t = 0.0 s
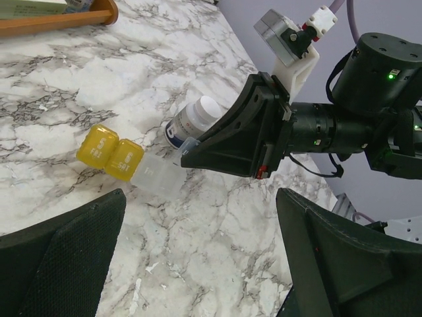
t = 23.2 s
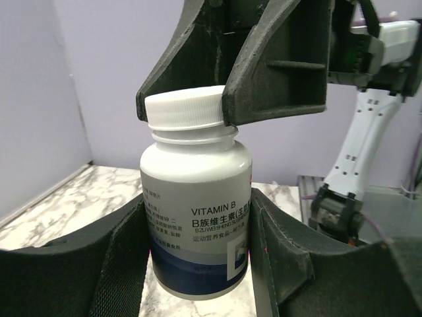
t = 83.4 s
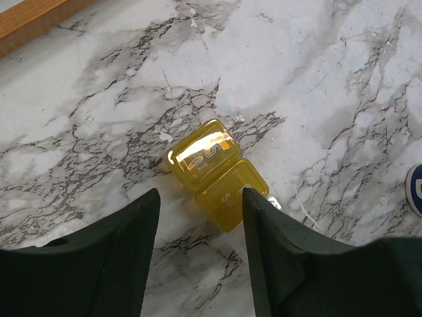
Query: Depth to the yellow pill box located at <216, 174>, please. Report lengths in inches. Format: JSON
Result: {"answer_in": 6}
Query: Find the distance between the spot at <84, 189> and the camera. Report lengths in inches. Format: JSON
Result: {"answer_in": 6}
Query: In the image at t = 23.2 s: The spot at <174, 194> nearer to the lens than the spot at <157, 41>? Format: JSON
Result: {"answer": true}
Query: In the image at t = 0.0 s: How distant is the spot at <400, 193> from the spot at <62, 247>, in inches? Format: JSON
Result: {"answer_in": 33}
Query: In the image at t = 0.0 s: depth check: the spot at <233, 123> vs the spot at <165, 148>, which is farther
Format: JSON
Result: {"answer": "spot at <165, 148>"}
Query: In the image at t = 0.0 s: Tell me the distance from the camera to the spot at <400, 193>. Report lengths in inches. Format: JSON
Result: {"answer_in": 28}
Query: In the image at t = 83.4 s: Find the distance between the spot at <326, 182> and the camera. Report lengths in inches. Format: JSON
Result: {"answer_in": 8}
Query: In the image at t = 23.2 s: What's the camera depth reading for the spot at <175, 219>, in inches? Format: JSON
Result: {"answer_in": 4}
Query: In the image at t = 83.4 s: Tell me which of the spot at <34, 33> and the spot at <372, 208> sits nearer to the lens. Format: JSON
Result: {"answer": "spot at <34, 33>"}
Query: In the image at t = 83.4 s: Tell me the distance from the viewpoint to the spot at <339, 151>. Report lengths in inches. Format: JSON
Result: {"answer_in": 8}
